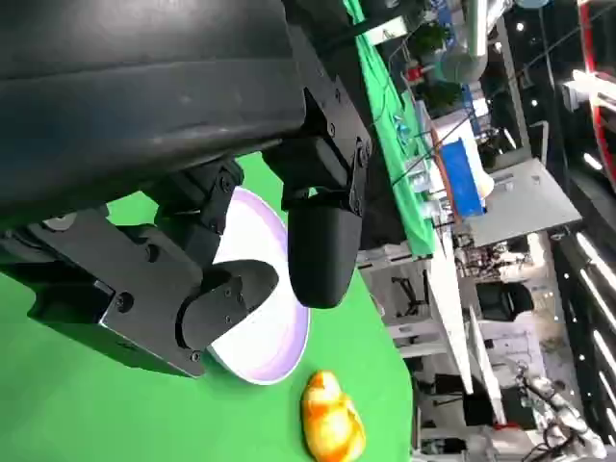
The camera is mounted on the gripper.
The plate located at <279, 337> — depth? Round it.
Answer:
0.41 meters
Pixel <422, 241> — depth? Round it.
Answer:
1.17 meters
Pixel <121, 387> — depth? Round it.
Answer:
0.24 meters
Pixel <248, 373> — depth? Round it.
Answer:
0.34 meters
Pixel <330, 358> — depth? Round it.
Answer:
0.51 meters
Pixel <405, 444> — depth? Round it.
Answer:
0.68 meters
